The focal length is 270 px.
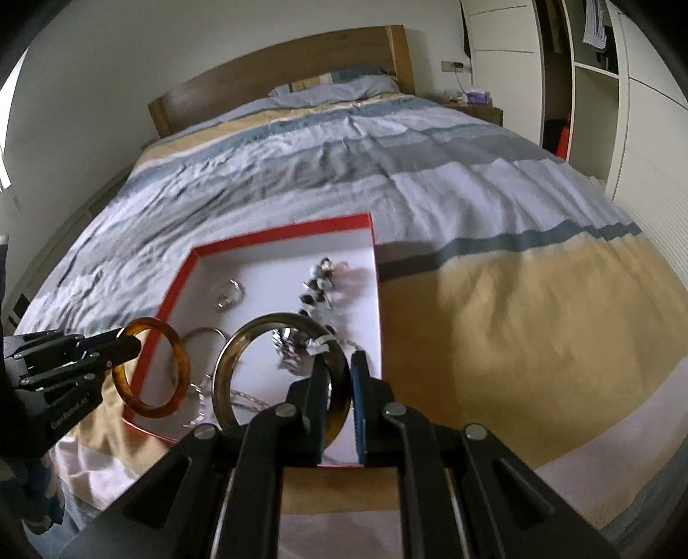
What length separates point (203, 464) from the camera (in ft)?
0.16

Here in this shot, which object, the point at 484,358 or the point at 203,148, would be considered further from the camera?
the point at 203,148

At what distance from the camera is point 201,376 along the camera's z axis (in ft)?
0.65

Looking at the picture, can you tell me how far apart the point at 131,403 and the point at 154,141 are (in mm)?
2261

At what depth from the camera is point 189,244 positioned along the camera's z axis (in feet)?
1.16

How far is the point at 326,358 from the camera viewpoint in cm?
11.1

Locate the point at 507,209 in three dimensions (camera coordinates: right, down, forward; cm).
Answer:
(18.8, -9.0, 24.3)

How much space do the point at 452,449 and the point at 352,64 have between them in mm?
1876

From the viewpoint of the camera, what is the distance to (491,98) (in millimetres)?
1196

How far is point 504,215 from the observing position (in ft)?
0.78

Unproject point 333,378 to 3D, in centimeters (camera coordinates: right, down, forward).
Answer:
(-0.3, 3.8, 10.6)

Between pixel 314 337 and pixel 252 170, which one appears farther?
pixel 252 170

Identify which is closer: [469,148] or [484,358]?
[484,358]

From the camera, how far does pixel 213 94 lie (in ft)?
4.18

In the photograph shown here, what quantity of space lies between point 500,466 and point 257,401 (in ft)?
0.55

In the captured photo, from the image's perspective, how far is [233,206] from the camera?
40.0cm

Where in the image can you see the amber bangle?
[150, 374]

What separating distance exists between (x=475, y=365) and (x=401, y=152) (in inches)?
15.54

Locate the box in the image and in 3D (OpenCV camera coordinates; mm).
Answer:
[275,232], at (-64, -56, 253)
